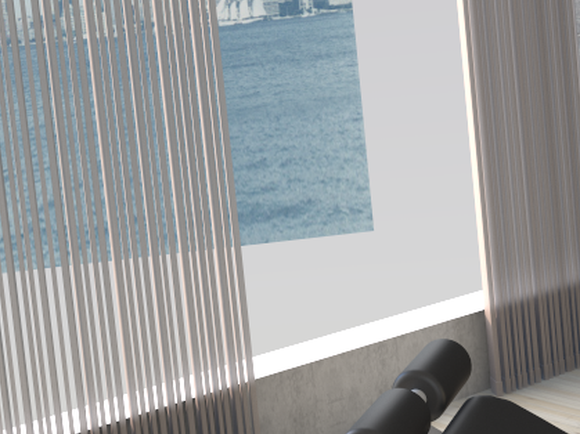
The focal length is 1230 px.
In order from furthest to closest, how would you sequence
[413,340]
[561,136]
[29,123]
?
[29,123]
[561,136]
[413,340]

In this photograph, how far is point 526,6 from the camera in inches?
158

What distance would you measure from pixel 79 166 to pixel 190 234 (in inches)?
1162

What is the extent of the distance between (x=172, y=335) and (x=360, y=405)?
2.58 ft

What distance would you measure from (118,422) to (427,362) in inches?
61.5

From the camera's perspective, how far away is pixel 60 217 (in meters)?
3.02

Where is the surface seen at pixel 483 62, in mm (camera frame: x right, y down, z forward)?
(604, -486, 3916)

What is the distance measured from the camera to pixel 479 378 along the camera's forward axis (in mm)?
4108

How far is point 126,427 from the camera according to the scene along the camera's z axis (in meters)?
3.22

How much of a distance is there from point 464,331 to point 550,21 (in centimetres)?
104

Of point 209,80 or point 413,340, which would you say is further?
point 413,340

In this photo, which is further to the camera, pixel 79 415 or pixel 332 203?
pixel 332 203

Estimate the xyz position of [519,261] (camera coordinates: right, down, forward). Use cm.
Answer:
(73, 14, 408)

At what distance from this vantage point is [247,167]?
32.9 m

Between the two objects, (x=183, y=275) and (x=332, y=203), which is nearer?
(x=183, y=275)

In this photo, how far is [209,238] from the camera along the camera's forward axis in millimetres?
3310

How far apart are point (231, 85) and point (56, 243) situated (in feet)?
20.8

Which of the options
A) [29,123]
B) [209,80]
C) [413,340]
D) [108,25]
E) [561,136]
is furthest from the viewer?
[29,123]

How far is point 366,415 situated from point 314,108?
31.4m

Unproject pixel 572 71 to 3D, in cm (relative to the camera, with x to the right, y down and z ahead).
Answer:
(93, -49, 419)

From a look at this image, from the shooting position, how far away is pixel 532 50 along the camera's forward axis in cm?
405

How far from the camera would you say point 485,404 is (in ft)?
6.18

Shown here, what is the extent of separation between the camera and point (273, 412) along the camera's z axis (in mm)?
3591
